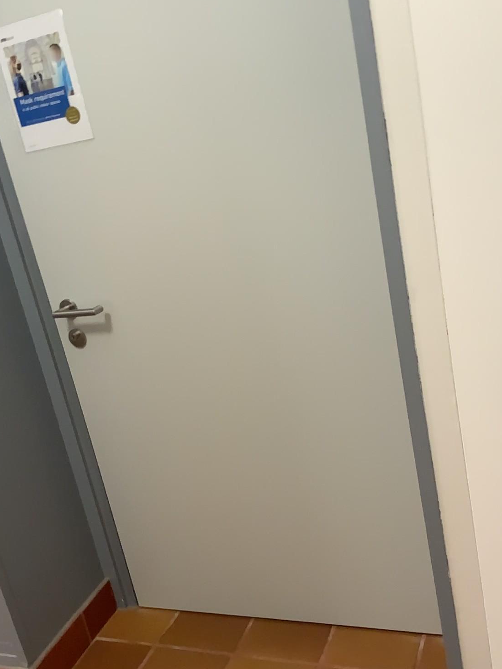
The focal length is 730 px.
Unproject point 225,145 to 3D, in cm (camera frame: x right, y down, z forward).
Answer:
(-6, -44, 168)

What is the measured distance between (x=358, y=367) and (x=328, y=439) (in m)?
0.22

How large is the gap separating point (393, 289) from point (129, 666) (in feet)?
4.72

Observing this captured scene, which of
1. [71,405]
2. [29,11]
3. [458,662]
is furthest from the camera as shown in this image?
[71,405]

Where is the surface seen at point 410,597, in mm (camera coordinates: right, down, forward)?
(425, 702, 1939)

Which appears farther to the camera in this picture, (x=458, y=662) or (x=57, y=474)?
(x=57, y=474)

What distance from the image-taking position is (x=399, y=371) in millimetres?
1331

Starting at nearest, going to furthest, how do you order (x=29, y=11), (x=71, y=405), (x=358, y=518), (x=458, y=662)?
(x=458, y=662) < (x=29, y=11) < (x=358, y=518) < (x=71, y=405)

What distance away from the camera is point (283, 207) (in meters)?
1.69

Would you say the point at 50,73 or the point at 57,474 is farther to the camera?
the point at 57,474

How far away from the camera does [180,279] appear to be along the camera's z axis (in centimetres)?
185

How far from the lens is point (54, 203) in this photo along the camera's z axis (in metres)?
1.92

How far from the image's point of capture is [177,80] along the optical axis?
167cm

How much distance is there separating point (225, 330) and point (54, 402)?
0.61 m

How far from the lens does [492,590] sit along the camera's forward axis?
138 centimetres

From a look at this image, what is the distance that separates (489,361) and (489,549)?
0.38 m

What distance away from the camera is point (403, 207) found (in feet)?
3.91

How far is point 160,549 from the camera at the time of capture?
2.21m

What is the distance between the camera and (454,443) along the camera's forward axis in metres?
1.31

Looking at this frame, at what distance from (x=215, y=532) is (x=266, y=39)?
1.33 meters

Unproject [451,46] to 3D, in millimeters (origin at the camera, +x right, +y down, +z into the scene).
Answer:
(299, -431, 1084)

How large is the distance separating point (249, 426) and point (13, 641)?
863 millimetres
